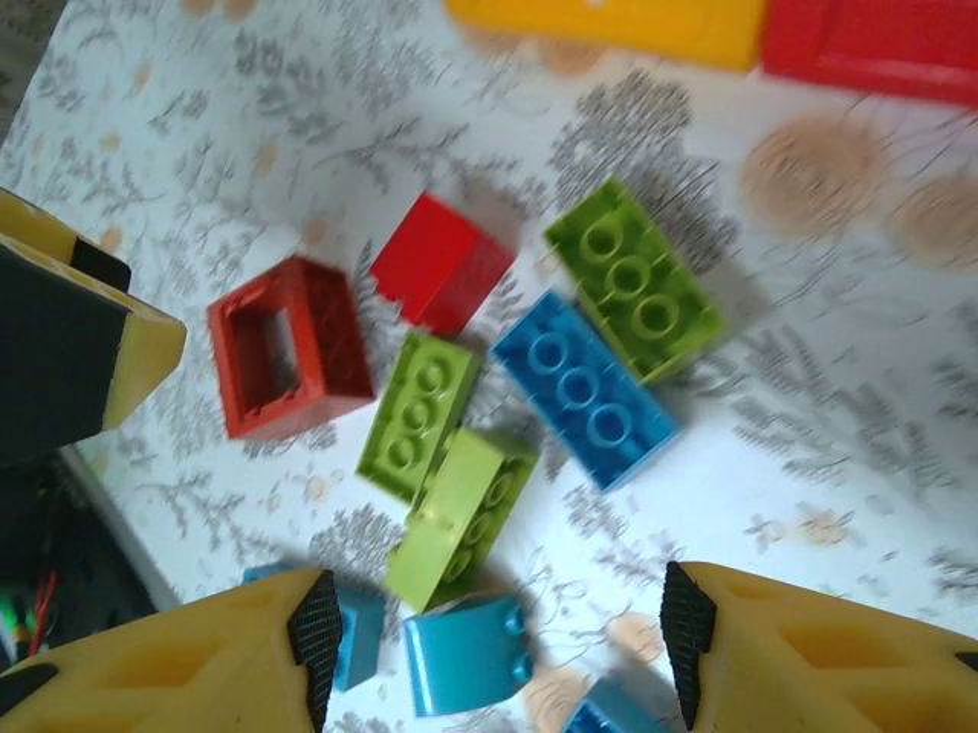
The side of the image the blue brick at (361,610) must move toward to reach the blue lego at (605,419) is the right.
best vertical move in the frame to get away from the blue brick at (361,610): up
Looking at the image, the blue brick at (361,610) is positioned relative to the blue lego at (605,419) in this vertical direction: down.
